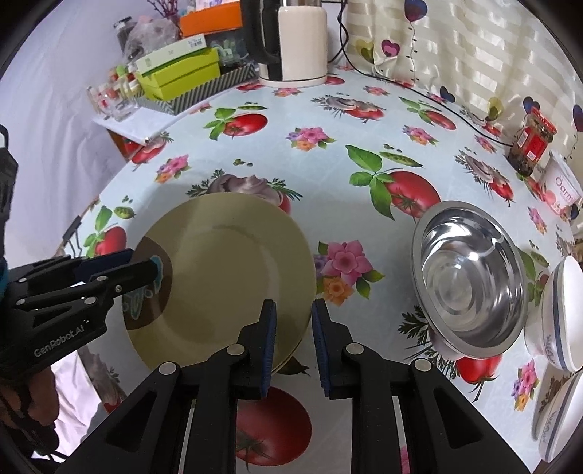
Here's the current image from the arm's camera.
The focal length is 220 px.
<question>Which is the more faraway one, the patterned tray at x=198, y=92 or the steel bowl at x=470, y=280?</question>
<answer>patterned tray</answer>
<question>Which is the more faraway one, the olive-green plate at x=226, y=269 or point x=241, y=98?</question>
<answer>point x=241, y=98</answer>
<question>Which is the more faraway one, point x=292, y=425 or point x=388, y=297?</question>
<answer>point x=388, y=297</answer>
